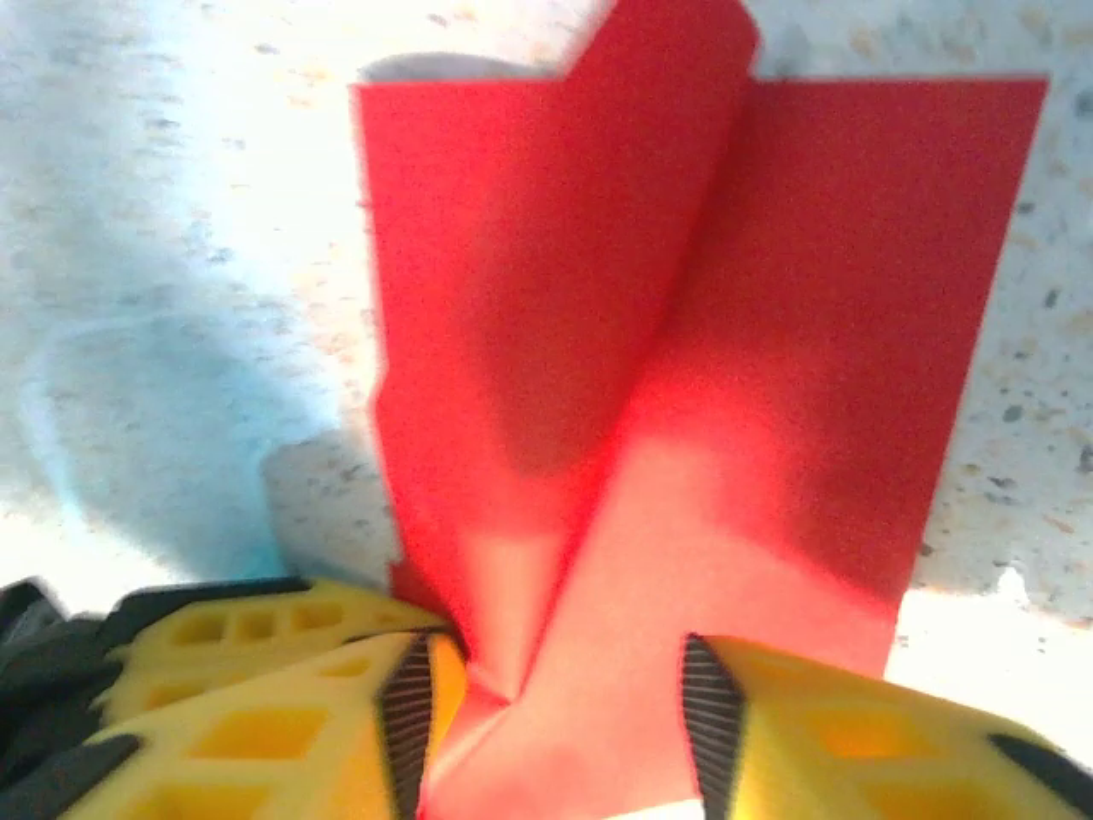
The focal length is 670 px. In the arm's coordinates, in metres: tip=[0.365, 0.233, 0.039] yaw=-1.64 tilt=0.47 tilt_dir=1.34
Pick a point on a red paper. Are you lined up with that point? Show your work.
Red paper: at (685, 289)
Where the gripper would land: (635, 554)
Offset right in the picture ~ 0.007 m
Offset up in the picture ~ 0.048 m
Picture right, in the arm's axes = (cos(yaw), sin(yaw)) = (cos(-1.64), sin(-1.64)) = (-0.069, -0.998)
Picture up, in the arm's axes = (-sin(yaw), cos(yaw)) = (0.998, -0.069)
Move = offset right * picture right + offset up * picture up = 0.007 * (-0.069, -0.998) + 0.048 * (0.998, -0.069) = (0.047, -0.010) m
Target = tip + move = (0.365, 0.233) + (0.047, -0.010) = (0.412, 0.223) m
Distance to move = sqrt(0.047**2 + (-0.010)**2) = 0.048 m
Lined up (within 0.02 m)? 0.048 >= 0.02, so no
